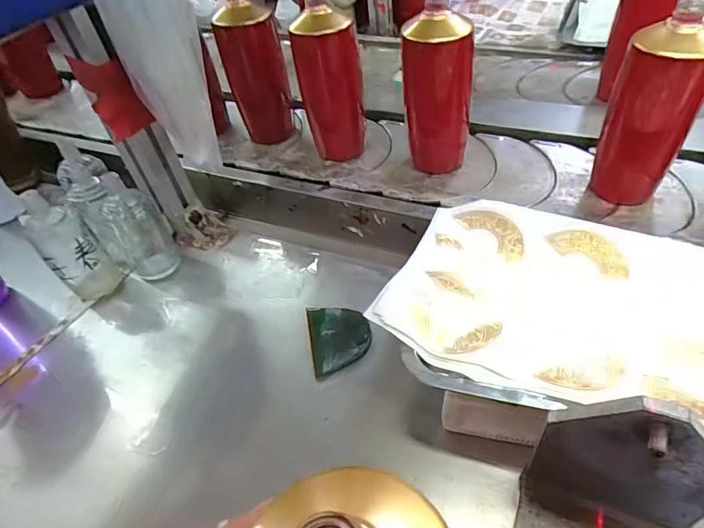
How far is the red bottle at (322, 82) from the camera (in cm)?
57.3
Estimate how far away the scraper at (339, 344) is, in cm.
43.1
